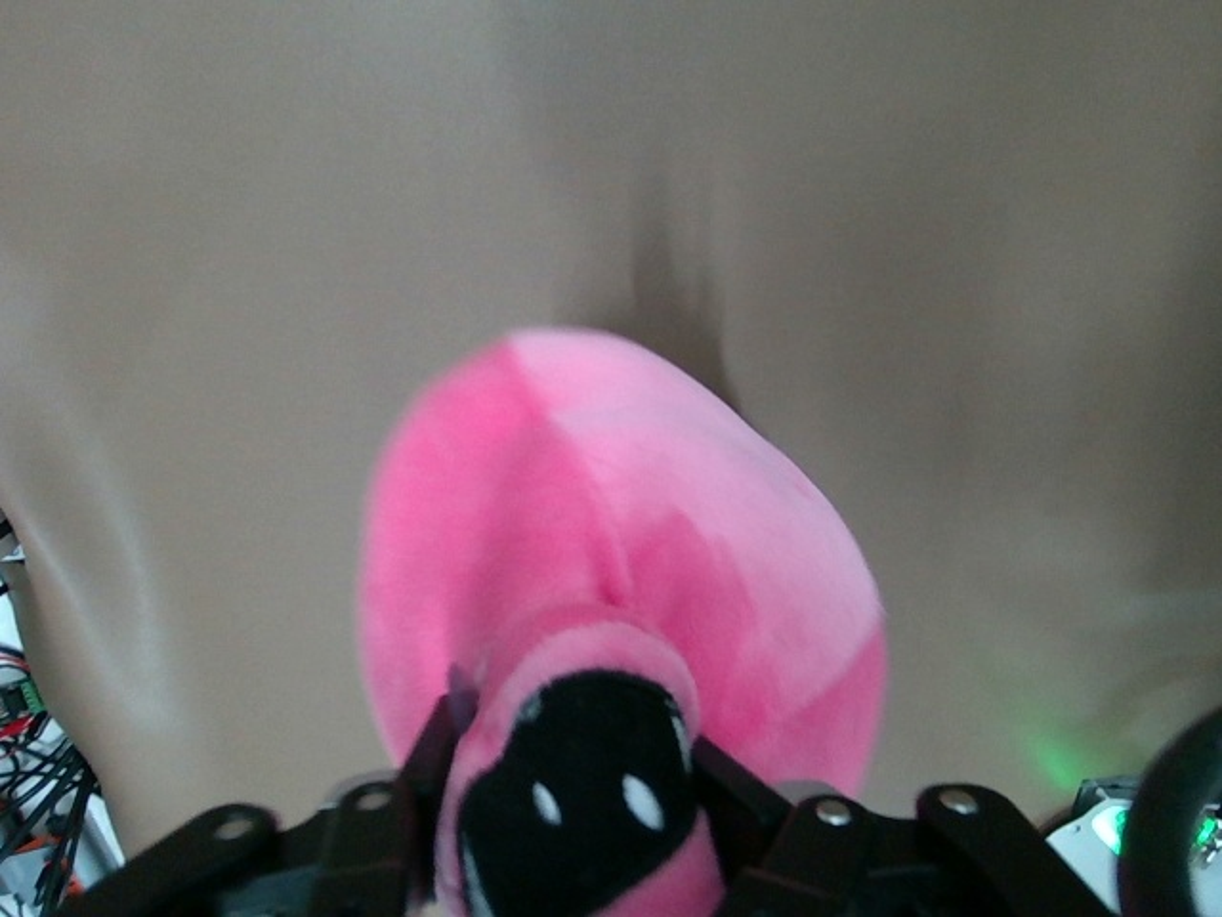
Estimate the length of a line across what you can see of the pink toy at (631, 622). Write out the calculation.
Actual span: about 15.2 cm
Edge pixels: (361, 625), (880, 620)
Span in pixels = sqrt((880 - 361)^2 + (625 - 620)^2) = 519 px
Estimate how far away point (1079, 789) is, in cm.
80.7
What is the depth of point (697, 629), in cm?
19.6
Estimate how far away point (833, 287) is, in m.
0.536
